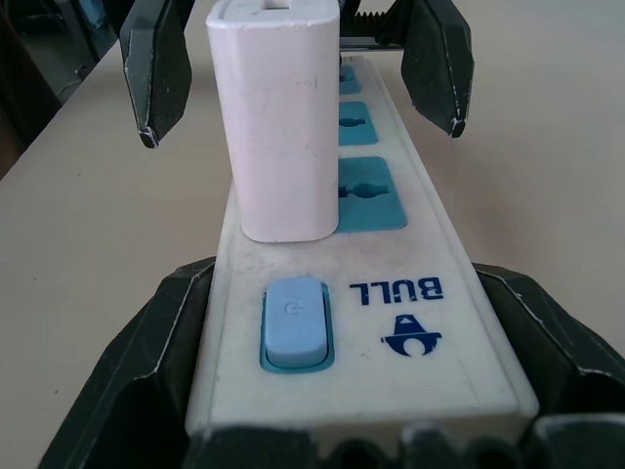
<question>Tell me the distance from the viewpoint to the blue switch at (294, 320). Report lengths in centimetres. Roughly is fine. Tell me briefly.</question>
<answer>Its depth is about 7 cm.</answer>
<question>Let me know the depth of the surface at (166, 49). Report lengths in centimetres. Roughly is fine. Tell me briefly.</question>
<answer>Maybe 10 cm.</answer>
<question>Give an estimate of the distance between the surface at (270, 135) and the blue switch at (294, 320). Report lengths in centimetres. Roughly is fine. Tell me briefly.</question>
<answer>About 3 cm.</answer>
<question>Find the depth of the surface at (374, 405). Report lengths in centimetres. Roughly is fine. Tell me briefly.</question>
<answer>6 cm, roughly.</answer>
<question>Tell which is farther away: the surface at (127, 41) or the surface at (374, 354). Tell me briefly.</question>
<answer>Farther: the surface at (127, 41)</answer>
